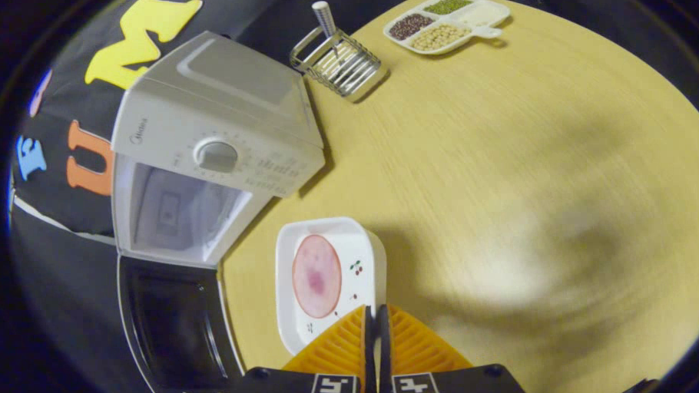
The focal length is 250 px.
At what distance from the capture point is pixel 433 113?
228 millimetres

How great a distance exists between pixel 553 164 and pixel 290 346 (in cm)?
30.7

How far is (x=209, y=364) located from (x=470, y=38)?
34.55 inches

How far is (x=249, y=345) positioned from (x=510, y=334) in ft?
1.453

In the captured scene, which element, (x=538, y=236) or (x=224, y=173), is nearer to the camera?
(x=538, y=236)

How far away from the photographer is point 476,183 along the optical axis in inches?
7.14

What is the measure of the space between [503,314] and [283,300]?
21.3 centimetres

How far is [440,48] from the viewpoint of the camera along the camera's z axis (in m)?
0.220

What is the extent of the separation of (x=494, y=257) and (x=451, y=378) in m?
0.126

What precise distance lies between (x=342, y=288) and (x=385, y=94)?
0.254m

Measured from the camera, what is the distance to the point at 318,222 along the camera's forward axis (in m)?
0.202

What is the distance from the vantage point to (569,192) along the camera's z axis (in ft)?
0.413

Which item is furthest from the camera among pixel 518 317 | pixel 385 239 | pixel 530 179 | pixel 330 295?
pixel 385 239

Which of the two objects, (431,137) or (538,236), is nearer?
(538,236)

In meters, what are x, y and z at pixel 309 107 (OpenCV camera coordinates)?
(-0.062, -0.156, 0.353)

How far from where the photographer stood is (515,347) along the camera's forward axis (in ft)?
0.384

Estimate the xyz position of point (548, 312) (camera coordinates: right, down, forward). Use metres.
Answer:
(0.140, 0.092, 0.111)

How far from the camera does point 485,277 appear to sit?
155 mm

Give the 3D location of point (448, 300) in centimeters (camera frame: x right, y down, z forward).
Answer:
(7.8, 9.4, 16.9)

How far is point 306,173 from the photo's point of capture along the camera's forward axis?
0.973 ft

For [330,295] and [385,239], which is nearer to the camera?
[330,295]

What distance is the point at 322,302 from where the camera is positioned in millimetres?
203

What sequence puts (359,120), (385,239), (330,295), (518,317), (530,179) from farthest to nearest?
(359,120)
(385,239)
(330,295)
(530,179)
(518,317)
